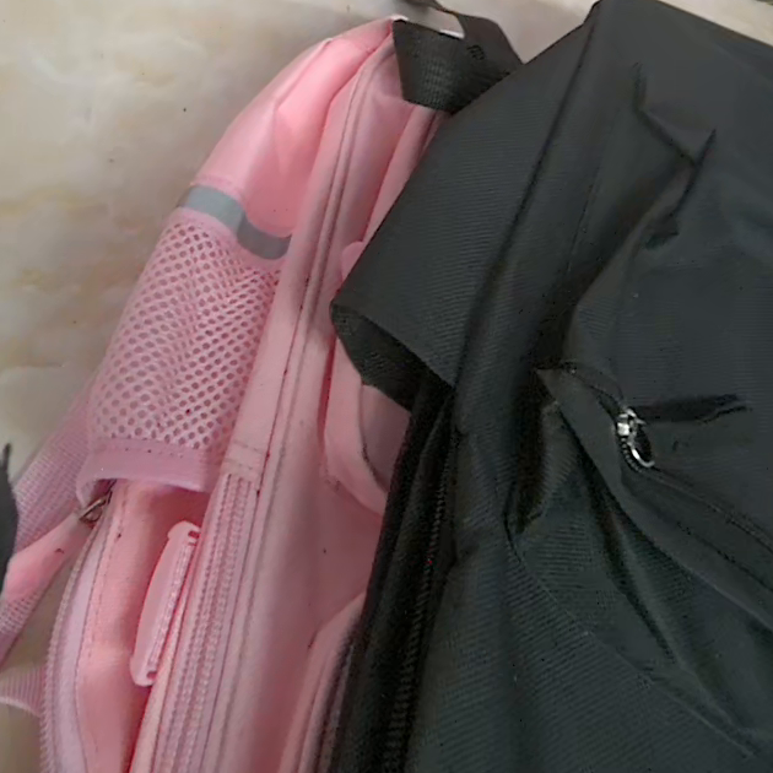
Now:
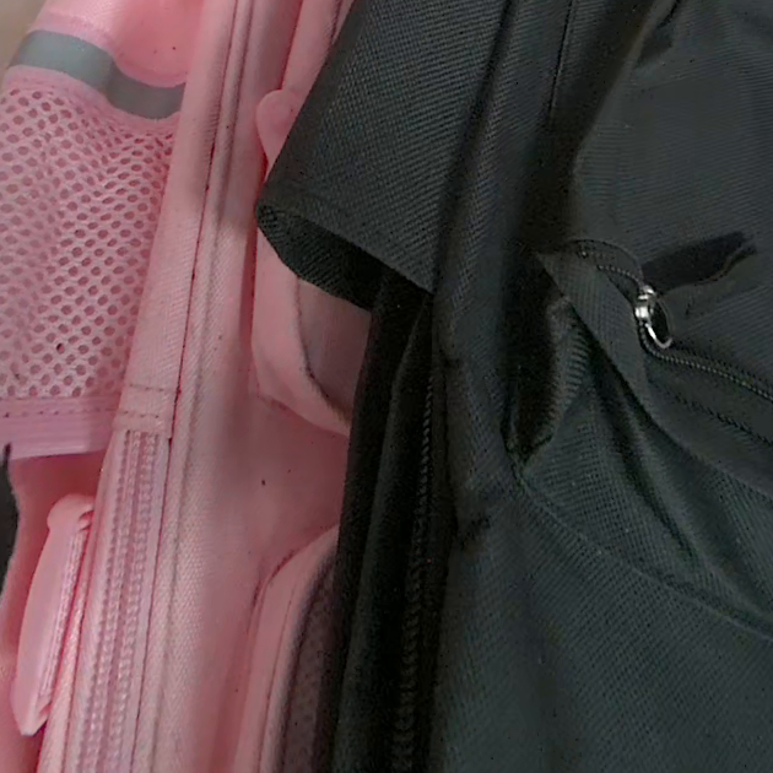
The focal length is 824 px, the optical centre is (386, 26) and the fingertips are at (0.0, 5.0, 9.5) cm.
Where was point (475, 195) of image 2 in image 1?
[492, 320]
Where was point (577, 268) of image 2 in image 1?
[566, 382]
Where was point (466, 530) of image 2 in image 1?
[459, 558]
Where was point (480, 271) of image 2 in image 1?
[493, 378]
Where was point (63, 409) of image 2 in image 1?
[186, 455]
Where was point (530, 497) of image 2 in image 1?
[523, 565]
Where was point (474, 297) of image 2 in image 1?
[486, 396]
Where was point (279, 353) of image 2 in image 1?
[343, 442]
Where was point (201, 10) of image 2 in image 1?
[308, 180]
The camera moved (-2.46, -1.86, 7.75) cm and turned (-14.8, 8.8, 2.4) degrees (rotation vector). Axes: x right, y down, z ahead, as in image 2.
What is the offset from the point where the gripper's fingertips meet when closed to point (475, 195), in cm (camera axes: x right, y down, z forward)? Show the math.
Match in image 1: (492, 320)
Lens distortion: small
Corrected for the turn = (492, 320) rotated by (14.8, -8.8, -2.4) degrees = (369, 92)
Disparity in x = 369 - 475 = -106 px
Pixels from centre = 369 - 386 = -17 px
Depth = (focal length × move right - pixels from centre × move ahead) / disparity = (824 × (-2.46) - (-17) × 7.75) / (-106) = (-2027.04 - (-131.75)) / (-106) = -1895.29 / (-106) = 17.9 cm
Right of the camera ≈ 1.9 cm
Down from the camera ≈ 3.4 cm
From the fingertips = (right, down, depth) - fingertips = (1.9, 3.4, 17.9) - (0.0, 5.0, 9.5) = (1.9, -1.6, 8.4) cm
Would the fingertips close on that exact spot? no
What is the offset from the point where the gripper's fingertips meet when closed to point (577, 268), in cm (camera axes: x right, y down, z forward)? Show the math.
Match in image 1: (566, 382)
Lens distortion: small
Corrected for the turn = (566, 382) rotated by (14.8, -8.8, -2.4) degrees = (437, 141)
Disparity in x = 437 - 577 = -140 px
Pixels from centre = 437 - 386 = 51 px
Depth = (focal length × move right - pixels from centre × move ahead) / disparity = (824 × (-2.46) - 51 × 7.75) / (-140) = (-2027.04 - 395.25) / (-140) = -2422.29 / (-140) = 17.3 cm
Right of the camera ≈ 4.0 cm
Down from the camera ≈ 4.8 cm
From the fingertips = (right, down, depth) - fingertips = (4.0, 4.8, 17.3) - (0.0, 5.0, 9.5) = (4.0, -0.2, 7.8) cm
Would the fingertips close on that exact spot? no
